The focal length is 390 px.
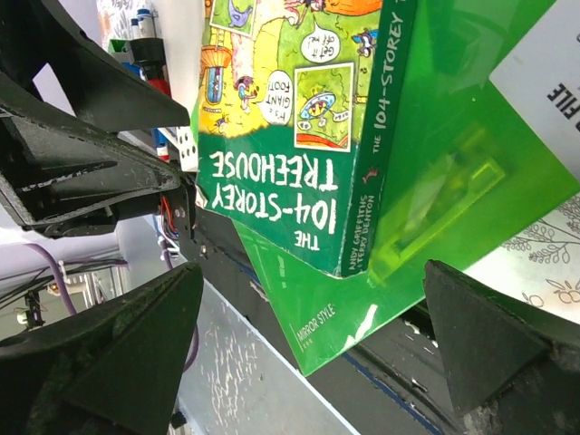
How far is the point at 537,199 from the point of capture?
143 mm

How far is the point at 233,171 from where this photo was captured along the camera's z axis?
0.249 m

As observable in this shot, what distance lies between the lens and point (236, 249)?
40.1 centimetres

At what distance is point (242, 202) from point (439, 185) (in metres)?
0.122

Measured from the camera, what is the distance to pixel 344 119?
0.175 meters

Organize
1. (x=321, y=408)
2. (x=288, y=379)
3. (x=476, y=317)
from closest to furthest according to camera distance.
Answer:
(x=476, y=317)
(x=321, y=408)
(x=288, y=379)

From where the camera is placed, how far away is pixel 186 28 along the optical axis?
379mm

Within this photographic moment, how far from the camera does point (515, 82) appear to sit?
0.463ft

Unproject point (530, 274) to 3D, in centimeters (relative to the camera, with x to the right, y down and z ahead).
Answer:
(10.9, 2.6, 17.0)

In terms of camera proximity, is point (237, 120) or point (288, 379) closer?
point (237, 120)

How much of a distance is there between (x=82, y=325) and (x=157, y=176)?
0.490 feet

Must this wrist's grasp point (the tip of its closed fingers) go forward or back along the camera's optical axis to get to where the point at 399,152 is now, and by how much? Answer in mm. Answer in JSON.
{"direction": "forward", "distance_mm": 35}

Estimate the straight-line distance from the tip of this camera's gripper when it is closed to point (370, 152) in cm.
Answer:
6.3

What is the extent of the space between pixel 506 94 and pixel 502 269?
3.23 inches

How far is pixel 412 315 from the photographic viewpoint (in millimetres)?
232

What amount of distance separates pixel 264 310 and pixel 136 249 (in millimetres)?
431

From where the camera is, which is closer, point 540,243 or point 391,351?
point 540,243

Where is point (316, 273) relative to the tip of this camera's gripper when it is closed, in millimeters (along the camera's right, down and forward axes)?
(9, 16, 101)

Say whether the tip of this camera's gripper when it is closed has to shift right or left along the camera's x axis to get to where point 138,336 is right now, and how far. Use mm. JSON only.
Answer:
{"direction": "left", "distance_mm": 46}

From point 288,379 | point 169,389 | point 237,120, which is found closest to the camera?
point 169,389

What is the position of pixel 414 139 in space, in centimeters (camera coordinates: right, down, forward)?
(5.8, -3.6, 17.8)

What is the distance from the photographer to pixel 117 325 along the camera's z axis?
0.090 m

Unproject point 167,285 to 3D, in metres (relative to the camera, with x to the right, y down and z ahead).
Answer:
(-0.037, 0.021, 0.119)

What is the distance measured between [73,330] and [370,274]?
15.9cm

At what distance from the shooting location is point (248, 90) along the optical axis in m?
0.226

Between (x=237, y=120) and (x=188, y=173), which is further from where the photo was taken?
(x=188, y=173)

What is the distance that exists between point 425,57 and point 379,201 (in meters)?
0.068
